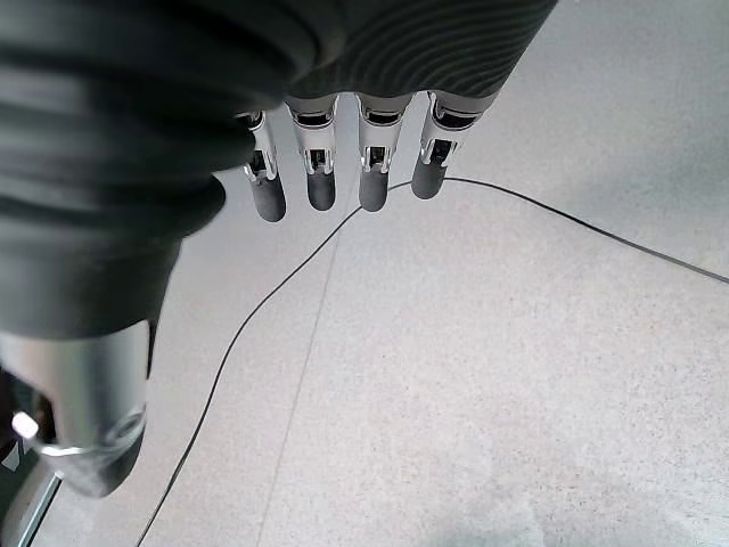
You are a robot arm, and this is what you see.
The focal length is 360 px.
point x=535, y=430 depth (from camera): 486 millimetres
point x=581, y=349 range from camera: 510 millimetres
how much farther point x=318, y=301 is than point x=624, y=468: 324 millimetres
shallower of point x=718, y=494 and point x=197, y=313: point x=718, y=494
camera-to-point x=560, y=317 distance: 539 millimetres
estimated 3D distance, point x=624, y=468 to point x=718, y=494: 84 millimetres
